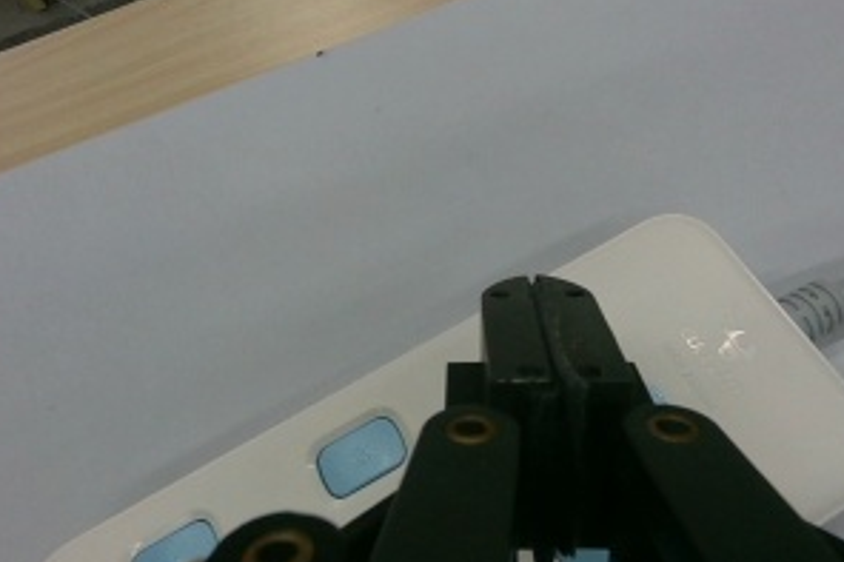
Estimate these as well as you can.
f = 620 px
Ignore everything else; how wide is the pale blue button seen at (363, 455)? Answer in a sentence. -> Width-wise, the pale blue button seen at (363, 455) comes in at 1.1 centimetres.
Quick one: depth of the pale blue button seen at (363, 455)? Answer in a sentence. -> Seen from the camera, the pale blue button seen at (363, 455) lies at a depth of 12.7 centimetres.
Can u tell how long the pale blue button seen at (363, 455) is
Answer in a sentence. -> The overall length of the pale blue button seen at (363, 455) works out to 1.8 centimetres.
